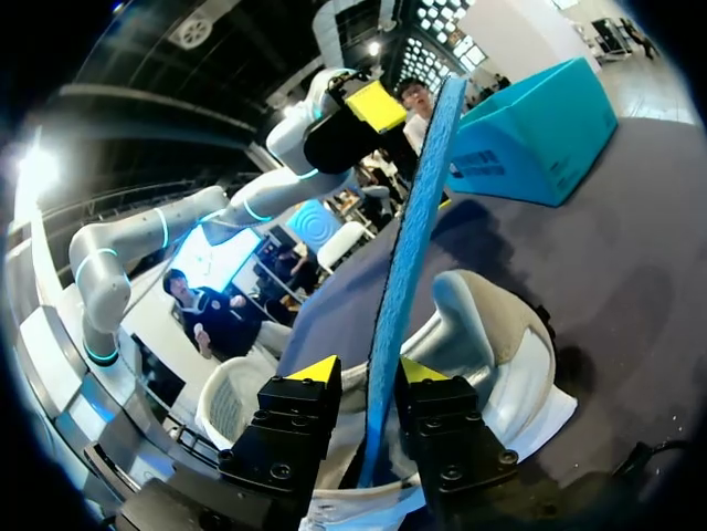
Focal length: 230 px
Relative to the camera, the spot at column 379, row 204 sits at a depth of twelve feet.
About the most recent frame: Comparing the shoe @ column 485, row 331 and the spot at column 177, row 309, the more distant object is the spot at column 177, row 309.
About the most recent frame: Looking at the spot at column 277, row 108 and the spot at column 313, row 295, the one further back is the spot at column 277, row 108.
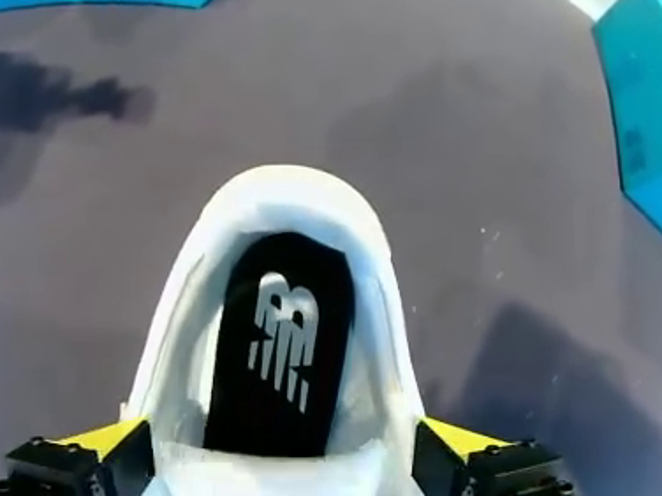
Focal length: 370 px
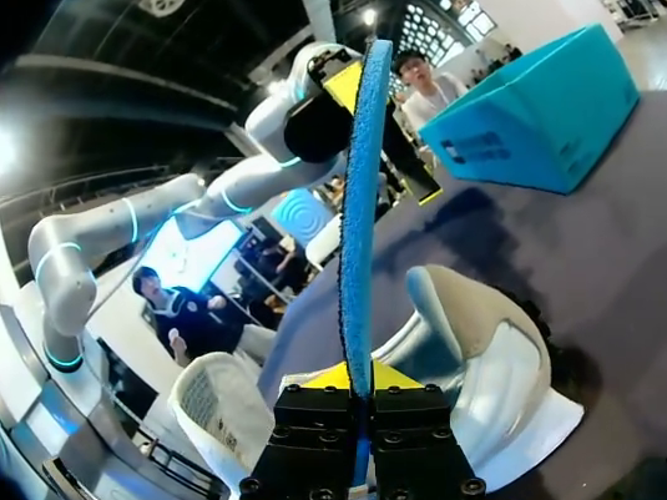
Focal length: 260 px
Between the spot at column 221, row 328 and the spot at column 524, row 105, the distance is six feet.
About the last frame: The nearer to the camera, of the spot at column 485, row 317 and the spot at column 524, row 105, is the spot at column 485, row 317.
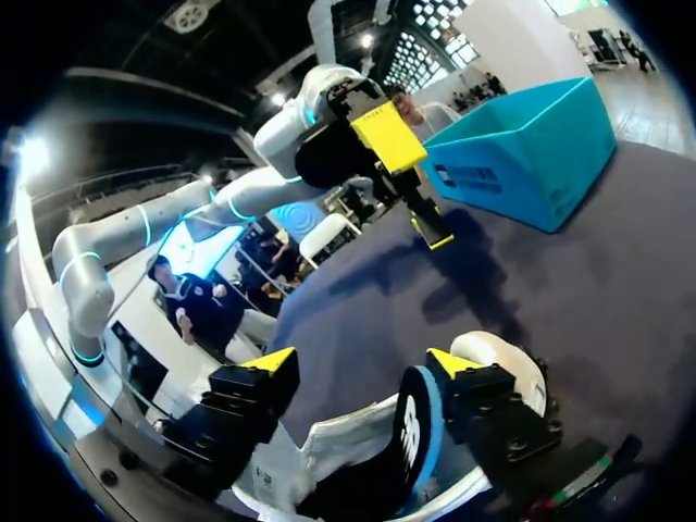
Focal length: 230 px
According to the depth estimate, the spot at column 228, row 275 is ten feet from the camera.
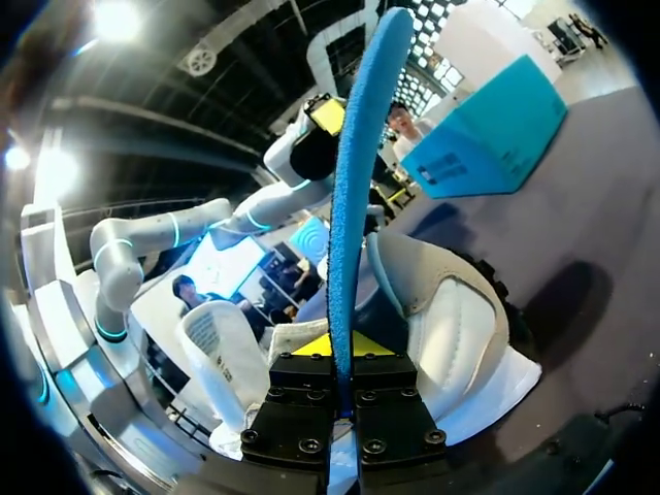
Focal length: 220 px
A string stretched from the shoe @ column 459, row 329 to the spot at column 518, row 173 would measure one foot.
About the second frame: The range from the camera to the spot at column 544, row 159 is one foot.
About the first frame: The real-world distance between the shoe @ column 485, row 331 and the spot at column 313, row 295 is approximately three feet.
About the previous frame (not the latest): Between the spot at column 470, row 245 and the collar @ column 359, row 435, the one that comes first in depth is the collar @ column 359, row 435.
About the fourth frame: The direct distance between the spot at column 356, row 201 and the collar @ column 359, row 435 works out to thirteen feet.
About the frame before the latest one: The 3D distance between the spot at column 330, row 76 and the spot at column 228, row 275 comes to twelve feet.
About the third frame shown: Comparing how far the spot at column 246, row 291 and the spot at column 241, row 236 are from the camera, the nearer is the spot at column 241, row 236.
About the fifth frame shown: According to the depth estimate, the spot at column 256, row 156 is nineteen feet from the camera.
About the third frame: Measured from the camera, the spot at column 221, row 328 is five feet away.
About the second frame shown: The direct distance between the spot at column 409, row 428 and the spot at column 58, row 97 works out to one foot.
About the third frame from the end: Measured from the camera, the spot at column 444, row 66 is seventeen feet away.
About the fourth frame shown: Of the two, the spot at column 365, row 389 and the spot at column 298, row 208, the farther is the spot at column 298, row 208.
